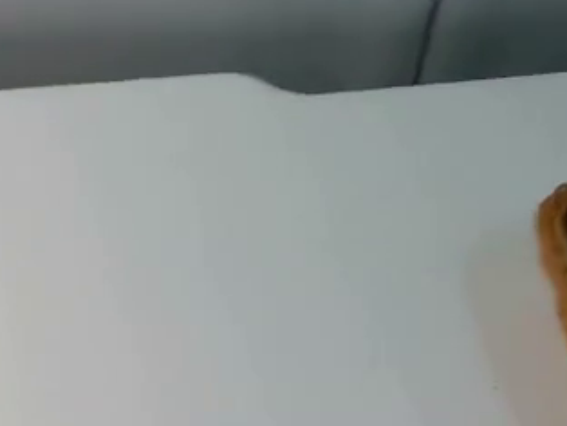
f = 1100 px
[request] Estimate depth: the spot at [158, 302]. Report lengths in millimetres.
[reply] 647
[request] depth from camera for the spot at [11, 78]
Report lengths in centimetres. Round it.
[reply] 83
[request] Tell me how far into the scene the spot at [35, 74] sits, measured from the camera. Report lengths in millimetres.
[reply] 826
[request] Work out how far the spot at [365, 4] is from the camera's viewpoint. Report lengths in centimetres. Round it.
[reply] 82
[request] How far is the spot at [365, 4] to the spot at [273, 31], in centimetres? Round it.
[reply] 7
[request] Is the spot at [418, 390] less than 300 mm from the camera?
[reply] No
